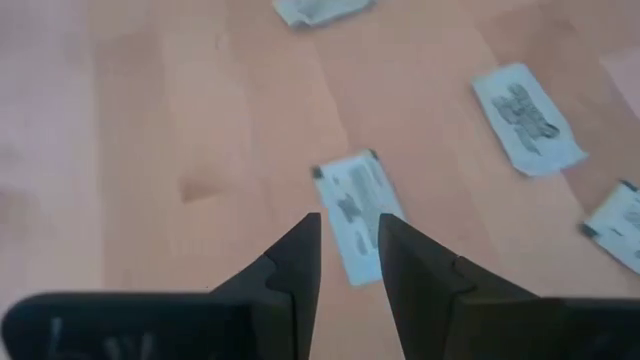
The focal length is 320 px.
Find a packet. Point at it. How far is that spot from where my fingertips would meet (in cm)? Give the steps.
Where the fingertips would meet: pixel (351, 235), depth ≈ 10.9 cm
Packet: pixel (352, 204), depth ≈ 15.8 cm
Ahead = object depth − fingertip depth = 15.8 − 10.9 = 4.9 cm
Right of the fingertips ≈ 0.5 cm
Down from the fingertips ≈ -0.7 cm
Total distance = √(ahead² + right² + down²) = √(4.9² + 0.5² + (-0.7)²) = 5.0 cm
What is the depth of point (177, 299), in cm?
3.6
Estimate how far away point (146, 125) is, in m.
0.189
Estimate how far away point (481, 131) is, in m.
0.164
